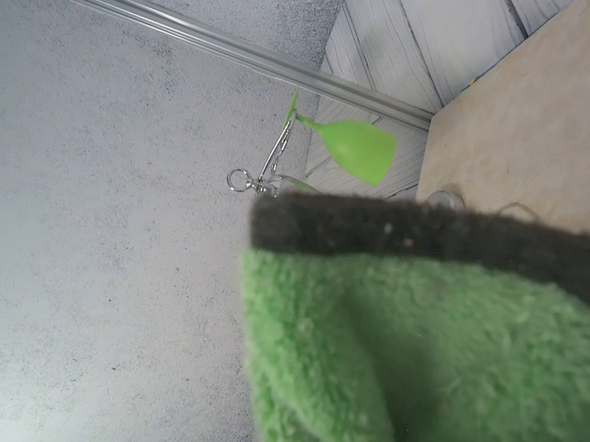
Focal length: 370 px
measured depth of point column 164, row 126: 27.5 in
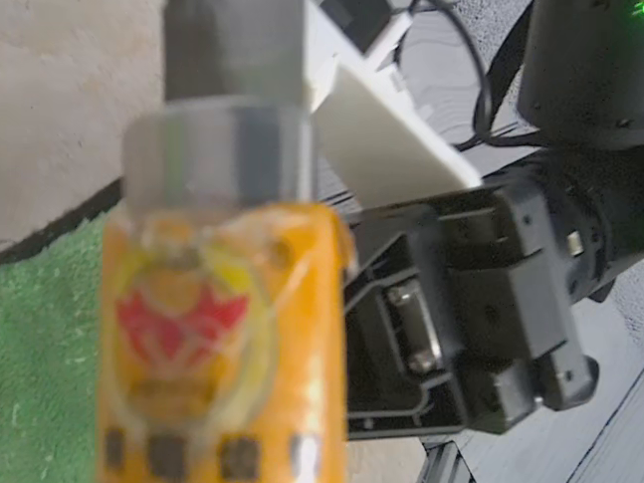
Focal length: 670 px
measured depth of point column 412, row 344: 8.0 in
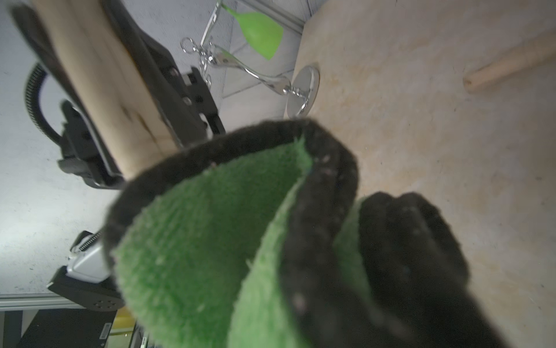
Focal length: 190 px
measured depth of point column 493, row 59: 8.1 in
